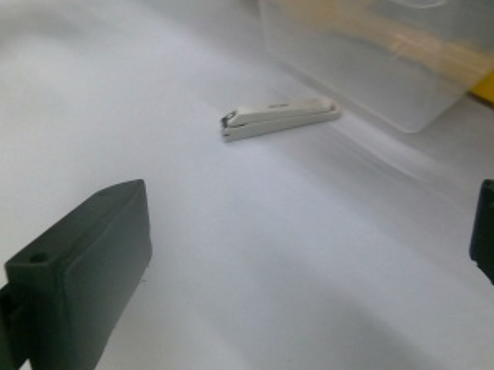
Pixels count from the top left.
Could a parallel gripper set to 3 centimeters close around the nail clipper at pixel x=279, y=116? Yep
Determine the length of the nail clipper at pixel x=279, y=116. ~7.0 centimeters
